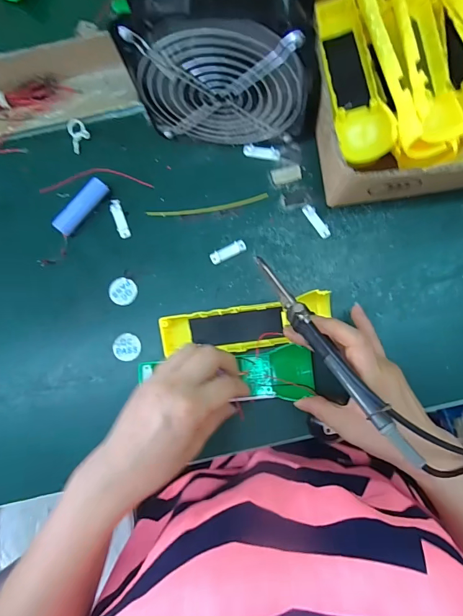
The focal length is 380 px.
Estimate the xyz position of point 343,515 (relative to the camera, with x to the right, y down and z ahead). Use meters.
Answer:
(0.071, 0.131, 0.236)

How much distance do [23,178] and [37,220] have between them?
5.2cm

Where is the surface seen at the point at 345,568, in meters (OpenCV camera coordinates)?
(0.060, 0.138, 0.199)

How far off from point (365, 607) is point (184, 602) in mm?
90

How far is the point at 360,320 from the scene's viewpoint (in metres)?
0.343

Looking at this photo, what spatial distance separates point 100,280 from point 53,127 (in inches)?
7.22

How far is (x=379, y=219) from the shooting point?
15.18 inches

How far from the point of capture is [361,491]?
304 millimetres

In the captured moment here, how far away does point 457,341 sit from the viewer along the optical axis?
0.361m

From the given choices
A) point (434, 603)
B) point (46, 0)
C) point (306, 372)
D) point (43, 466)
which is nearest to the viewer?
point (434, 603)

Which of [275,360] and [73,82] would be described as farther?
[73,82]

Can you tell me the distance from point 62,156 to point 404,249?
0.375 metres

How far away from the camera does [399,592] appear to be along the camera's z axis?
18.7 cm

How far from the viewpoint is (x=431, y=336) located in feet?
1.196

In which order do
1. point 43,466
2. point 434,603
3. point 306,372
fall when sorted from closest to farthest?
point 434,603, point 306,372, point 43,466

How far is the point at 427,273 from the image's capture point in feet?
1.223

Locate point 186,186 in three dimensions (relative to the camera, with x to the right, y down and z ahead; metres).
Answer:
(-0.047, -0.129, 0.410)

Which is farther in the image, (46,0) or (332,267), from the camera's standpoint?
(46,0)

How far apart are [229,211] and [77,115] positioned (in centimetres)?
20.1

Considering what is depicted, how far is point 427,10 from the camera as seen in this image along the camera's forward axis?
1.156 feet

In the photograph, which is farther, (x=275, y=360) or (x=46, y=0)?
(x=46, y=0)

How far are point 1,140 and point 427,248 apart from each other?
0.473 meters

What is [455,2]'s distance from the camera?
33.0 centimetres
